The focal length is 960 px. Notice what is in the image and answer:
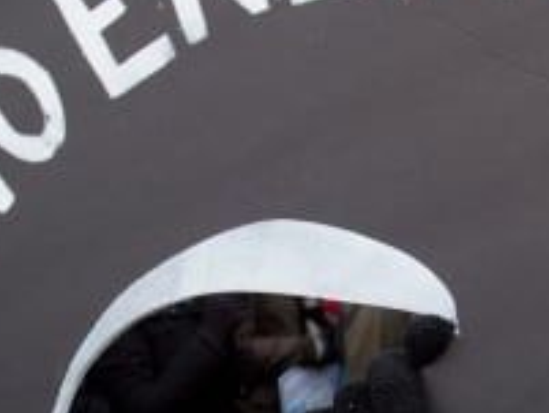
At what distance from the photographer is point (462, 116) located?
832 millimetres

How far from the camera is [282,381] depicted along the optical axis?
248cm

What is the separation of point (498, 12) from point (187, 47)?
0.96 feet

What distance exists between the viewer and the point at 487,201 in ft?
2.70

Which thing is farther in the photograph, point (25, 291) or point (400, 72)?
point (25, 291)

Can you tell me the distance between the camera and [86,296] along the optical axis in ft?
3.21

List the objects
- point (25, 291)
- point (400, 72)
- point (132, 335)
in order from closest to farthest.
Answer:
point (400, 72), point (25, 291), point (132, 335)

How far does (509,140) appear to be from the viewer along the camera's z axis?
81cm

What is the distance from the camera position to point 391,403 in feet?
2.62

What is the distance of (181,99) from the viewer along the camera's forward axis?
93 cm

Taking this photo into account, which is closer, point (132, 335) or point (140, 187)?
point (140, 187)

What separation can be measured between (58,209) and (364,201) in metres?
0.31

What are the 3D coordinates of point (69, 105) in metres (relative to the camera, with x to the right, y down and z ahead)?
(-0.19, -0.10, 0.97)

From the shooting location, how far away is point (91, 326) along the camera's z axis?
986 millimetres

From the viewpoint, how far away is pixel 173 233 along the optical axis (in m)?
0.94

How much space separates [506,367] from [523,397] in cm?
3

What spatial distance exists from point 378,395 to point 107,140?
1.18 ft

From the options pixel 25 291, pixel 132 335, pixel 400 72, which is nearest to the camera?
pixel 400 72

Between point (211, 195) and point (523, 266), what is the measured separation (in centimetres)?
30

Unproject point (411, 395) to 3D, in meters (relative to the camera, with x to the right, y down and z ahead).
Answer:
(0.12, 0.16, 0.80)

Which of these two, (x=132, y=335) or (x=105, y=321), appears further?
(x=132, y=335)

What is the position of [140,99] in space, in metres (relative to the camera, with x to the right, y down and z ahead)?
(-0.12, -0.10, 0.94)

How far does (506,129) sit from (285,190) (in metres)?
0.21
